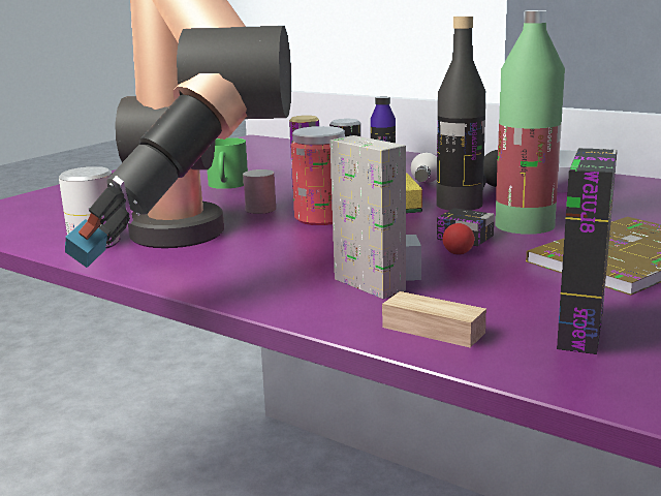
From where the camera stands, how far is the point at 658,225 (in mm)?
1105

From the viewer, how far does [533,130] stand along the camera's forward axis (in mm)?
1090

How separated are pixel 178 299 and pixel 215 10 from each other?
0.35 meters

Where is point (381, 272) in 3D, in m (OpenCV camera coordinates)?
(0.060, 0.028, 0.915)

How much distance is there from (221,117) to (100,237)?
19.2 cm

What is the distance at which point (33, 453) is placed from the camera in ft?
6.86

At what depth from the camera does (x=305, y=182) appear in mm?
1191

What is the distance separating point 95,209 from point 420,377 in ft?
1.23

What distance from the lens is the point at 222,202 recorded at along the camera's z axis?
136.3 cm

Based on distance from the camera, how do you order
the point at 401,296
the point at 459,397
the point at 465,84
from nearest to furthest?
the point at 459,397 < the point at 401,296 < the point at 465,84

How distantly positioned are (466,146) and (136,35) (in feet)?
1.71

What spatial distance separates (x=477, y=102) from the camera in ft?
3.97

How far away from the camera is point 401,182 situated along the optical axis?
2.945 ft

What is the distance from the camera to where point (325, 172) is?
1180 mm

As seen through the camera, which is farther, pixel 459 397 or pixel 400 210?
pixel 400 210

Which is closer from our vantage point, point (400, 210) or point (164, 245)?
point (400, 210)

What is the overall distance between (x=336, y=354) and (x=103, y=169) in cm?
51.4

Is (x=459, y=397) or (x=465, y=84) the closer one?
(x=459, y=397)

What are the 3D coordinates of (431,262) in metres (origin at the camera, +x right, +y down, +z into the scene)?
(0.134, 0.020, 1.038)

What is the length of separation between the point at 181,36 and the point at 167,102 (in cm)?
20.8

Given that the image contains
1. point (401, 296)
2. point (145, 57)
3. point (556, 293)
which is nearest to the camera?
point (401, 296)

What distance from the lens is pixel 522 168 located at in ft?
3.65

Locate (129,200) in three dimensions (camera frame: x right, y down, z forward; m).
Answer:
(-0.222, -0.052, 0.859)
